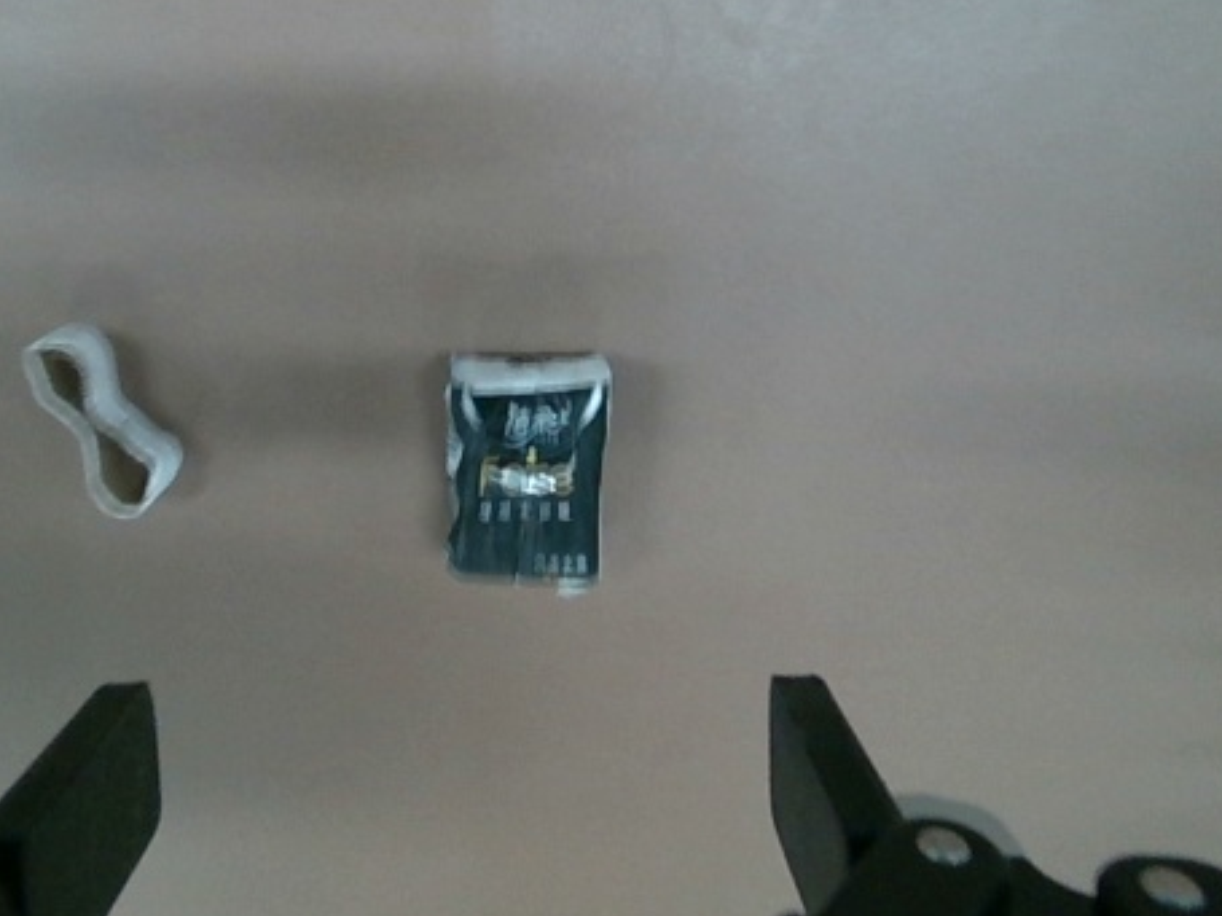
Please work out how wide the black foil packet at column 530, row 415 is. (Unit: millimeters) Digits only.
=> 51
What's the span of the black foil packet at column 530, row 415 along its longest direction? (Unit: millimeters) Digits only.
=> 78
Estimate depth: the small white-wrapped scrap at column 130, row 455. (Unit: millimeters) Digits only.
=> 377
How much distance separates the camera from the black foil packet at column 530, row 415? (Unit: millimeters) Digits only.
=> 351
